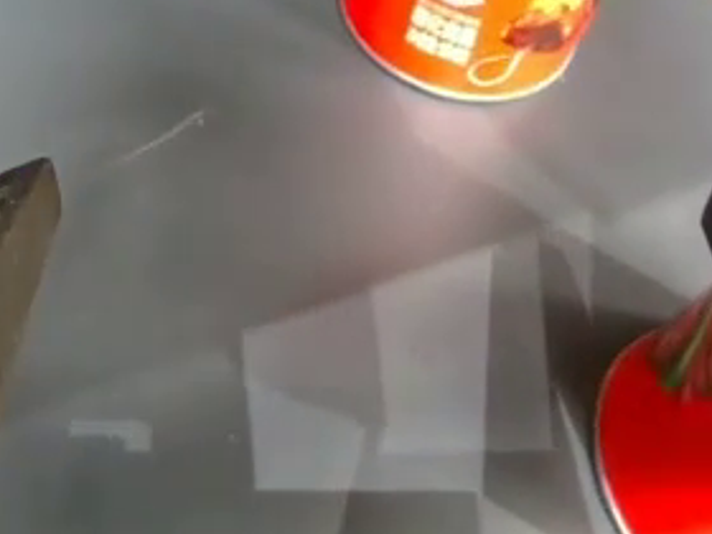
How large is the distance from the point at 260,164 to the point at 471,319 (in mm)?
61

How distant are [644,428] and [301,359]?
0.07 m

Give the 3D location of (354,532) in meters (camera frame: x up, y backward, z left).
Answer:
(-0.050, -0.159, 0.000)

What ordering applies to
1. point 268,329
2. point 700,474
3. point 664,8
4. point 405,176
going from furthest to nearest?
point 664,8 → point 405,176 → point 268,329 → point 700,474

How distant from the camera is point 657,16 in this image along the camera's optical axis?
26.5cm

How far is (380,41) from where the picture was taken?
215mm

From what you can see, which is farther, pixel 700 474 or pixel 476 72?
pixel 476 72

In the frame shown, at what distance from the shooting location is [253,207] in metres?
0.19

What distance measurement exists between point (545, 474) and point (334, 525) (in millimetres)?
46

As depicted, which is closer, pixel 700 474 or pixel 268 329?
pixel 700 474

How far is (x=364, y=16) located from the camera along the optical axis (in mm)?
215

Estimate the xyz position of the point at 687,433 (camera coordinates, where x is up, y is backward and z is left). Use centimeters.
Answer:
(-2.9, -14.9, -5.8)

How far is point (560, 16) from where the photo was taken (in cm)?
20.0

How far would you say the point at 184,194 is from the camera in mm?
188

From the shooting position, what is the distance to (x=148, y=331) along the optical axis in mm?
170

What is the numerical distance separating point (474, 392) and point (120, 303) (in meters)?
0.08

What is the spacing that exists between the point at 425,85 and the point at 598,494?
0.354ft

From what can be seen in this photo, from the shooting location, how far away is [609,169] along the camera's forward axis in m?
0.23

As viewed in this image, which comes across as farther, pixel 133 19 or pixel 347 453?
pixel 133 19

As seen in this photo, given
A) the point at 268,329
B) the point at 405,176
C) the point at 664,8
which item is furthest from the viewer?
the point at 664,8

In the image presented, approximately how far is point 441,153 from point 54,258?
9.7 centimetres

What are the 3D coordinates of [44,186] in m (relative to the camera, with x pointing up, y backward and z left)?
(0.012, -0.119, 0.045)

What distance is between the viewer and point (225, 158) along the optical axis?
19.5cm
